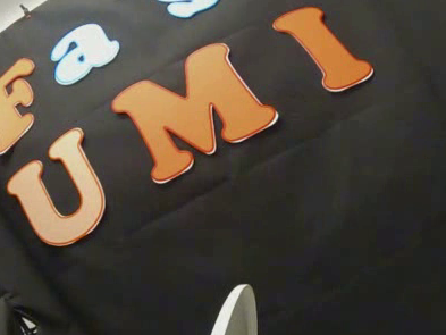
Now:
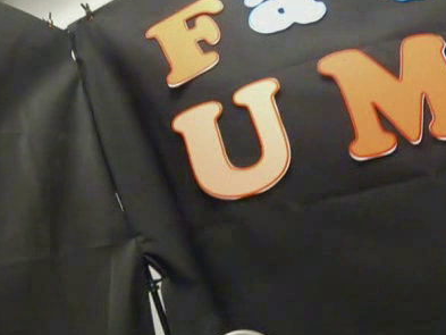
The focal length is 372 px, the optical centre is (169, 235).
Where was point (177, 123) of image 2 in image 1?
[11, 186]
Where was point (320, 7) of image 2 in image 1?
[114, 46]
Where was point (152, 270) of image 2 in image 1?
[26, 321]
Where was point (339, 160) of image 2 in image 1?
[147, 188]
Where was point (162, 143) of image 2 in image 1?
[5, 206]
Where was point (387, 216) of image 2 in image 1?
[205, 227]
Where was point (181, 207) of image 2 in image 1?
[35, 259]
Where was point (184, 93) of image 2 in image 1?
[11, 158]
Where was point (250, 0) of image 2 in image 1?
[56, 54]
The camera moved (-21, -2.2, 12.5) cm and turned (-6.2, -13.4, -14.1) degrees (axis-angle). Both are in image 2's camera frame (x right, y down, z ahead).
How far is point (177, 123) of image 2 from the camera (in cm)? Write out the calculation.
Match in image 1: (11, 186)
Lens distortion: too large to triangulate
Estimated depth ~ 114.2 cm
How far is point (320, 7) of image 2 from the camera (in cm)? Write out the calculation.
Match in image 1: (114, 46)
Lens distortion: too large to triangulate
Estimated depth ~ 82.8 cm
